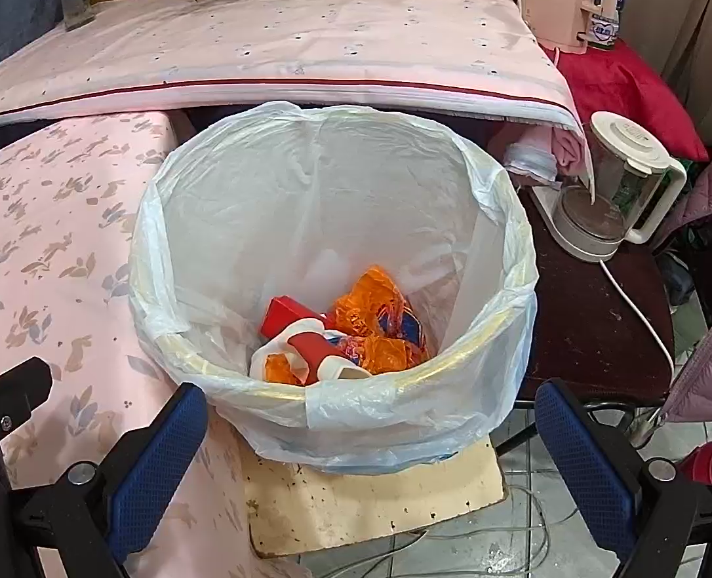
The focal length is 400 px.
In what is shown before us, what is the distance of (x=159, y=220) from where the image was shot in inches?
9.23

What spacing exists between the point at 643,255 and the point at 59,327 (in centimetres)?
79.9

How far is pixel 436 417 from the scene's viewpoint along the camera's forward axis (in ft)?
0.644

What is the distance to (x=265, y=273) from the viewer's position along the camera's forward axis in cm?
39.1

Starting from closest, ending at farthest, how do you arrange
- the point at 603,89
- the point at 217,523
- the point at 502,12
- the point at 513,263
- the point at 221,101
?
the point at 217,523 → the point at 513,263 → the point at 221,101 → the point at 502,12 → the point at 603,89

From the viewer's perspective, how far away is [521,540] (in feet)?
2.332

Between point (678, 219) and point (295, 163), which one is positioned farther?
point (678, 219)

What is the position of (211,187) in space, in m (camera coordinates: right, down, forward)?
(-0.113, -0.079, 0.297)

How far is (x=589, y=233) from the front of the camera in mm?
556

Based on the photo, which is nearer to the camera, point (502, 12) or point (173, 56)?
point (173, 56)

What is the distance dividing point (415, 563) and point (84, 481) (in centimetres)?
85.3

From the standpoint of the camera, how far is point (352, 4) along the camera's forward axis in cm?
51.6

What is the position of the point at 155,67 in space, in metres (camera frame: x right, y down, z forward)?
(-0.230, -0.247, 0.370)

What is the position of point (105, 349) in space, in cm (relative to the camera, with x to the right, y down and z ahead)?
(-14.0, 3.5, 19.4)

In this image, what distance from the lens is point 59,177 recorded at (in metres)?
0.315

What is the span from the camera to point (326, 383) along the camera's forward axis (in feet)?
0.550

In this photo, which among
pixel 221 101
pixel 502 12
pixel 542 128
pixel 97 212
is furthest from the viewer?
pixel 502 12

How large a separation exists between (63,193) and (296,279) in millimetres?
254

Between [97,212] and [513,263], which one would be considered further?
[97,212]

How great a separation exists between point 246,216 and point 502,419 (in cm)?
26.1

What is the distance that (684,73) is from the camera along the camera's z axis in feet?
2.145

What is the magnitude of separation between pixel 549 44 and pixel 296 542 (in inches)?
31.81

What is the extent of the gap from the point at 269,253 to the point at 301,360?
111mm
